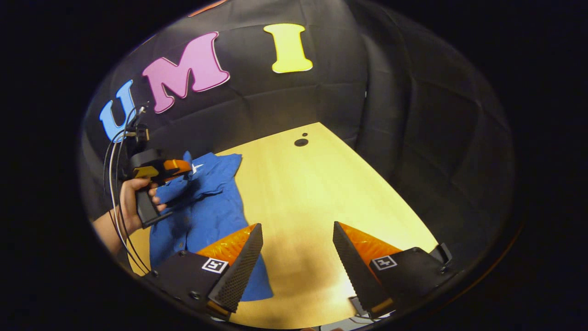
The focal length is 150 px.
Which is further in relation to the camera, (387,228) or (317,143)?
(317,143)

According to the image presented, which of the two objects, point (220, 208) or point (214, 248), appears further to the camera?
point (220, 208)

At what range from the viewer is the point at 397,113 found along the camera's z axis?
0.550m

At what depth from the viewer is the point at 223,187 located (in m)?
0.395

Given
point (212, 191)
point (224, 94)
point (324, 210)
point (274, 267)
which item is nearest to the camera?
point (274, 267)

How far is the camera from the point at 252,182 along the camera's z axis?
401 millimetres

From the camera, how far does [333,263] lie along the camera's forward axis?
198 millimetres

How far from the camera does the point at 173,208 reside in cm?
34.0

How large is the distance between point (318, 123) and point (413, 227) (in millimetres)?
612

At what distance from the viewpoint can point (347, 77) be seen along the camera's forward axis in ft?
1.759

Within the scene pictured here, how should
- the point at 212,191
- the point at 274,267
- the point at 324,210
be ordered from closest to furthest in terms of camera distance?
the point at 274,267 < the point at 324,210 < the point at 212,191

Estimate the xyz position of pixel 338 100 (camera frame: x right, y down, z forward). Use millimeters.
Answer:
(213, -377, 625)

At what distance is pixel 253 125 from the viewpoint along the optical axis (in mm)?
581

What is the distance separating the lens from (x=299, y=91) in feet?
1.739

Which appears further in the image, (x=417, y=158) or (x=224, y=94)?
(x=417, y=158)

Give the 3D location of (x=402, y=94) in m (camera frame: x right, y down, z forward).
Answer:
(0.506, -0.398, 0.470)

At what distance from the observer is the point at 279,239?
0.255 metres

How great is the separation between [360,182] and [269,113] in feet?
1.511

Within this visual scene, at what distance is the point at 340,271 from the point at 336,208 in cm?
14.9

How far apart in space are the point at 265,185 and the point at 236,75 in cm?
44.3

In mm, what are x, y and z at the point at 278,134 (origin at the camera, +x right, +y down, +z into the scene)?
(-76, -179, 640)

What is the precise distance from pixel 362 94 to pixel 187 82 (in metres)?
0.807

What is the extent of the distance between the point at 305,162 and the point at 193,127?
479mm
